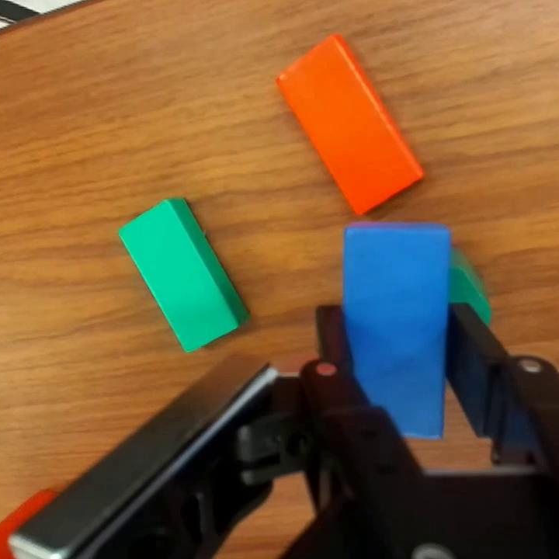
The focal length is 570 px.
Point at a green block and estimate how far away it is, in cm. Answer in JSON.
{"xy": [165, 241], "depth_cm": 23.4}
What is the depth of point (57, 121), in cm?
25.5
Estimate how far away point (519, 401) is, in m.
0.11
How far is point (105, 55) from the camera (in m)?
0.24
